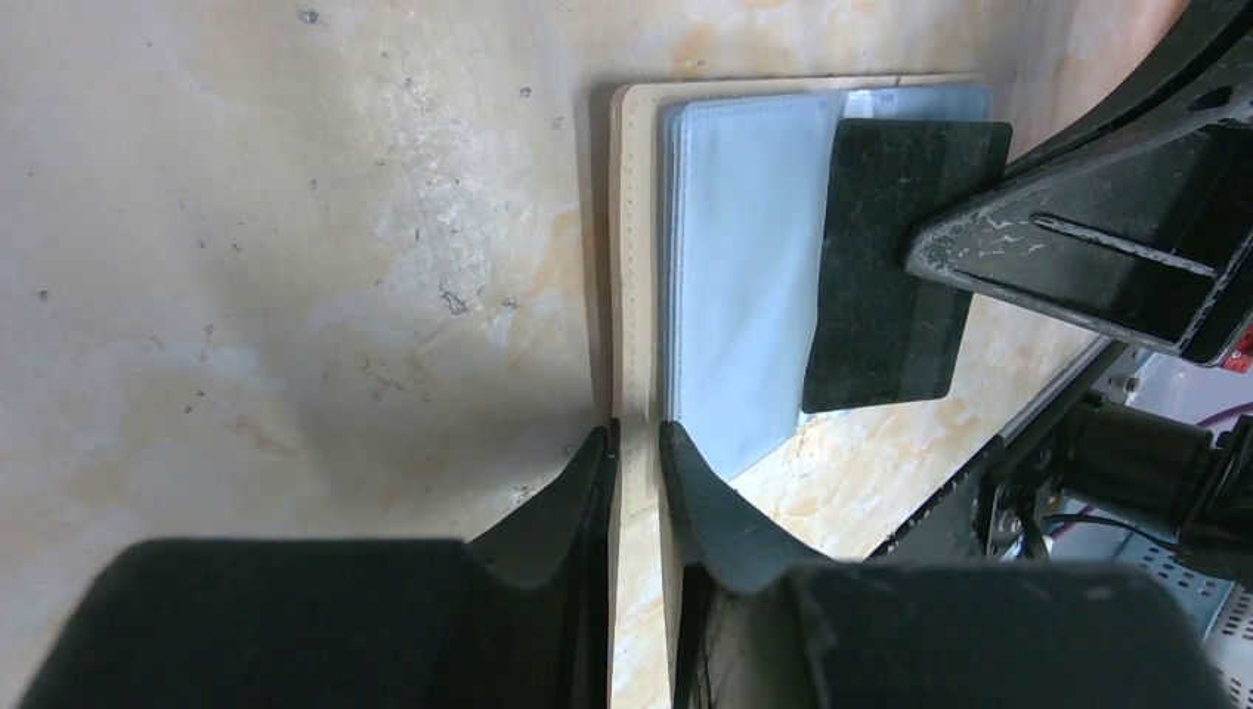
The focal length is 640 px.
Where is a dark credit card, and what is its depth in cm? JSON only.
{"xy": [893, 266], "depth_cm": 18.5}
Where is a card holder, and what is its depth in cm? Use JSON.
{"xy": [640, 266], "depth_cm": 13.8}
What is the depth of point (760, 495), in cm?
20.6
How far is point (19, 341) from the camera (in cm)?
8.2
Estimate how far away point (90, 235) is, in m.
0.083
